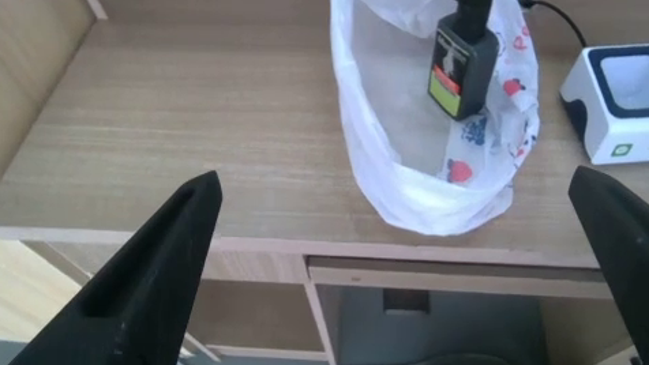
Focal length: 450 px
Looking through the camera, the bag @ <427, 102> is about 50.1 cm away.
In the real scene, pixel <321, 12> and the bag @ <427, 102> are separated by 21.1 cm, point to point.
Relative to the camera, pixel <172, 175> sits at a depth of 46.3 cm.
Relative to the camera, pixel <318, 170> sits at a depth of 45.6 cm.
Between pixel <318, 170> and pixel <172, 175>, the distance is 14.7 cm.
